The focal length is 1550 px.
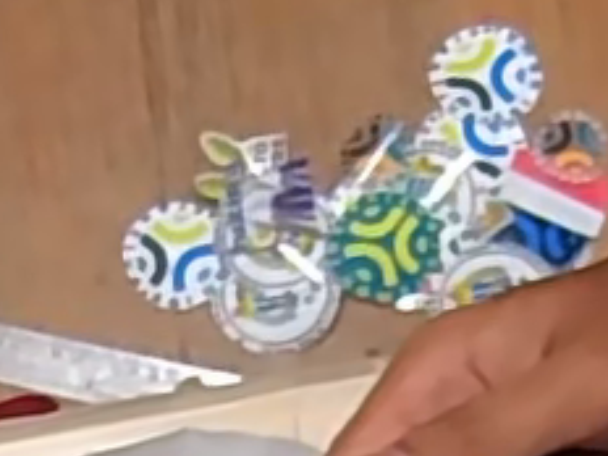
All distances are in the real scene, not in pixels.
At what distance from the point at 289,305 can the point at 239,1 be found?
171 millimetres

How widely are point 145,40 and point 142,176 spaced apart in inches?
2.88

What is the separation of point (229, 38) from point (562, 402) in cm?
49.9

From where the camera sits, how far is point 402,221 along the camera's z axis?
2.535 feet

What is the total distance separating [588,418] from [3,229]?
1.656ft

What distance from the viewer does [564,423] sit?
0.354 meters

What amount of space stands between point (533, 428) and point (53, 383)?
455 millimetres

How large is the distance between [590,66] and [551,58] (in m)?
0.021

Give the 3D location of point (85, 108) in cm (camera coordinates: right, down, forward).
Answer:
(-11.4, -6.2, 82.3)

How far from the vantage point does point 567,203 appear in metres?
0.770

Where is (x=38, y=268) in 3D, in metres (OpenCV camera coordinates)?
(-0.134, 0.021, 0.795)

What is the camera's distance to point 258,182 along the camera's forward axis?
0.787 metres

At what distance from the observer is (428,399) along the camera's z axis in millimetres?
375

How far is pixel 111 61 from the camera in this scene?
0.826 m

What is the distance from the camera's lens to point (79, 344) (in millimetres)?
777

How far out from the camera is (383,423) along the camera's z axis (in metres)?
0.375

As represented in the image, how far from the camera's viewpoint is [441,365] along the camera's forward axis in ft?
1.242

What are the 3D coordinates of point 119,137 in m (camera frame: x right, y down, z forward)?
(-0.095, -0.046, 0.811)
